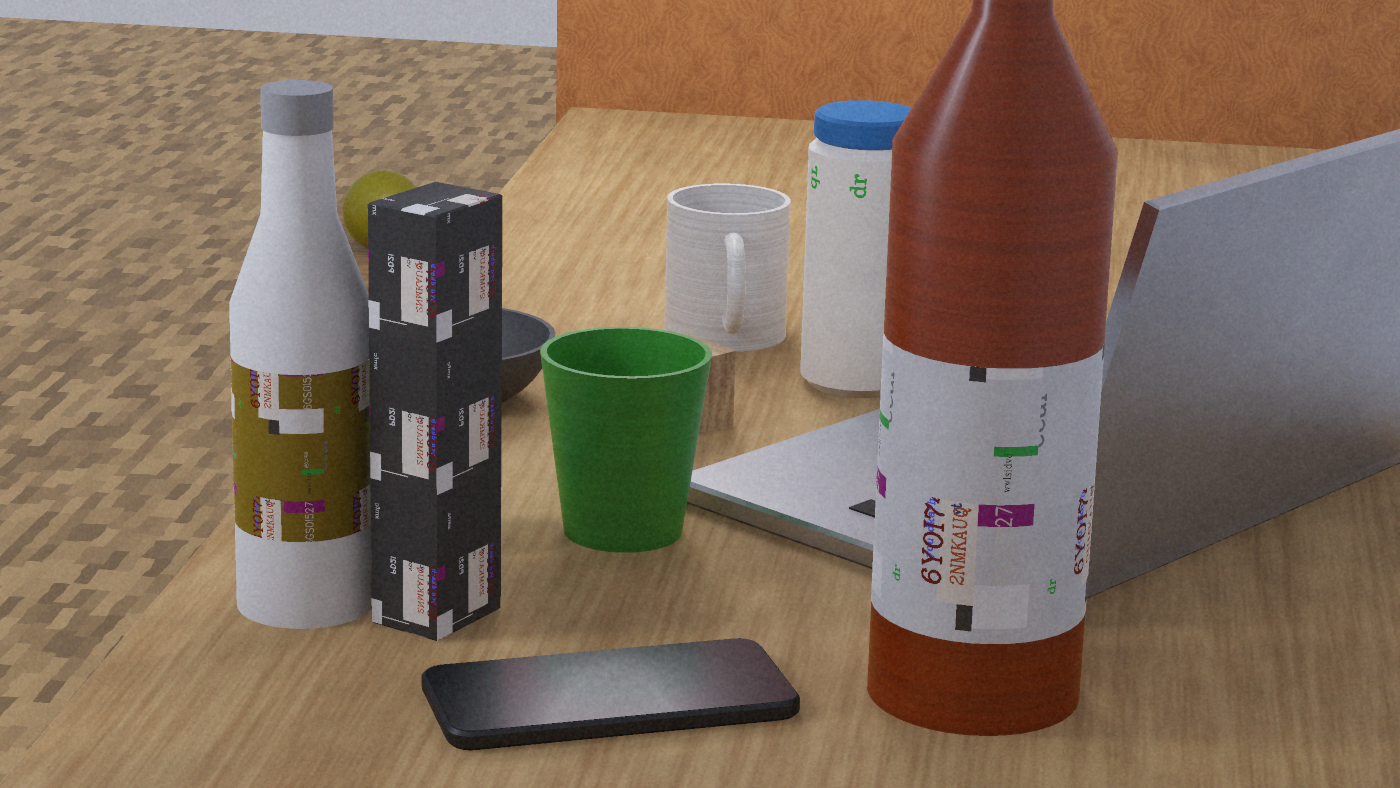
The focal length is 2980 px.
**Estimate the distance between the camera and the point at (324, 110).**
~1.23m

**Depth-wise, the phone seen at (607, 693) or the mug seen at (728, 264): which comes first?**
The phone

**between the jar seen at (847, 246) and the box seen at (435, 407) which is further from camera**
The jar

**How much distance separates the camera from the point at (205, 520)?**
~3.43m

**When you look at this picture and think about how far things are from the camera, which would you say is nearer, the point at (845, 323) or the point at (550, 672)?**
The point at (550, 672)

